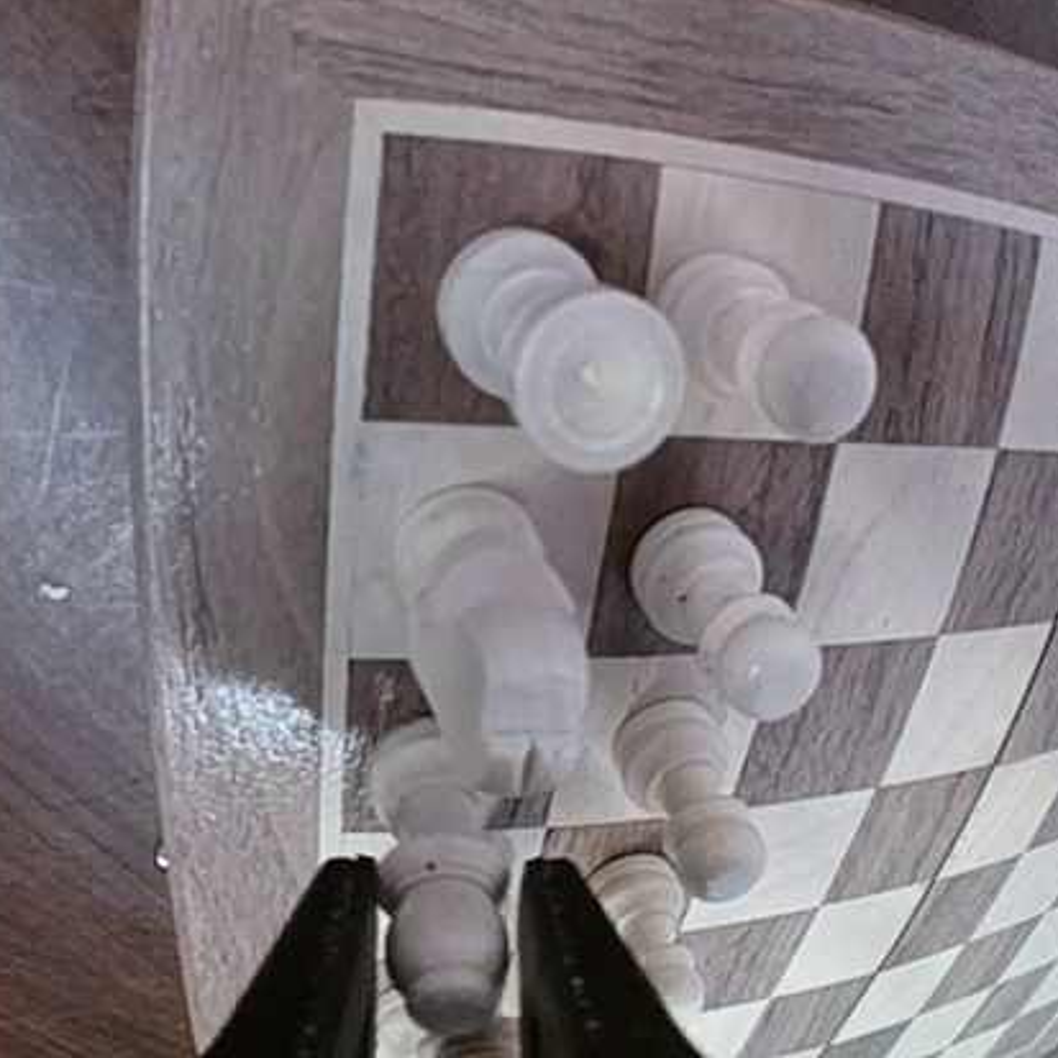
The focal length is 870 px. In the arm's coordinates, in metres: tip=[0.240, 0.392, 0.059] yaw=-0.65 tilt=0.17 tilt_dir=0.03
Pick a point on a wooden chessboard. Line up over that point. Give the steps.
Wooden chessboard: at (992, 795)
Where the gripper would land: (446, 901)
Gap right in the picture ≈ 0.110 m
Gap up in the picture ≈ -0.028 m, after correcting for the viewing angle (in raw pixels, the point is above the landing spot)
Picture right, in the arm's axes = (cos(yaw), sin(yaw)) = (cos(-0.65), sin(-0.65)) = (0.796, -0.605)
Picture up, in the arm's axes = (-sin(yaw), cos(yaw)) = (0.605, 0.796)
Move = gap right × picture right + gap up × picture up = 0.110 × (0.796, -0.605) + (-0.028) × (0.605, 0.796) = (0.071, -0.089) m
Target = tip + move = (0.240, 0.392) + (0.071, -0.089) = (0.311, 0.303) m
Distance to move = √(0.071² + (-0.089)²) = 0.114 m
Lined up before the move (within 0.02 m)? 0.114 ≥ 0.02, so no
